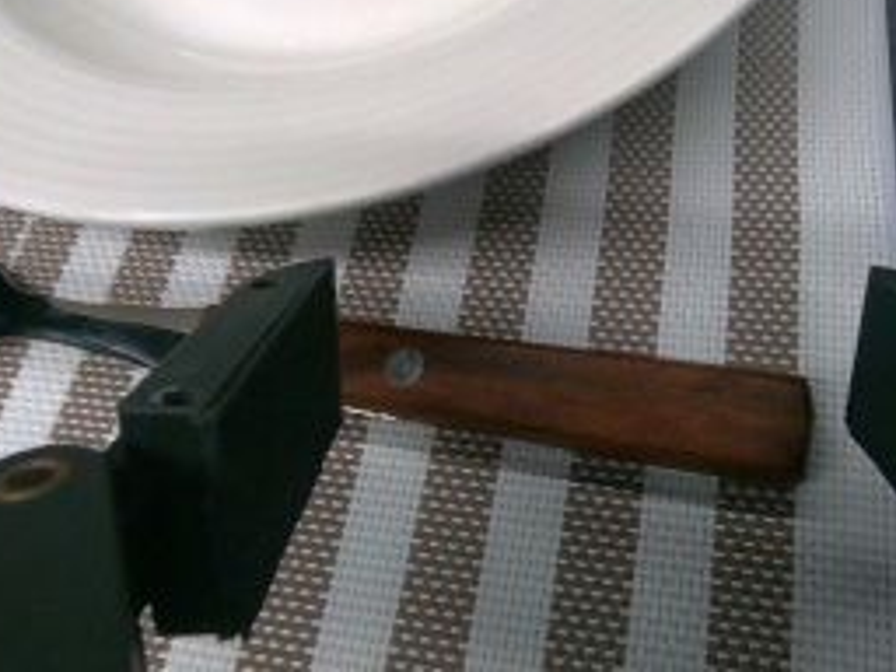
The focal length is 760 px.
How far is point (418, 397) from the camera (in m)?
0.121
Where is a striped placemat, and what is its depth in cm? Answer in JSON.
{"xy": [677, 236], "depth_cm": 13.8}
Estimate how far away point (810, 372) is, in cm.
12.5
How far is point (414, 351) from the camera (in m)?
0.124
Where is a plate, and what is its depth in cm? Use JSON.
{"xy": [148, 29], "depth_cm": 15.8}
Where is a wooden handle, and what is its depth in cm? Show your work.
Location: (708, 418)
Edges: (565, 447), (579, 350)
Apparent size = √((579 - 565)² + (447 - 350)²) = 98 px
Physical size ≈ 1.5 cm
Depth = focal length · physical size / apparent size = 760 · 1.5 / 98 = 11.6 cm
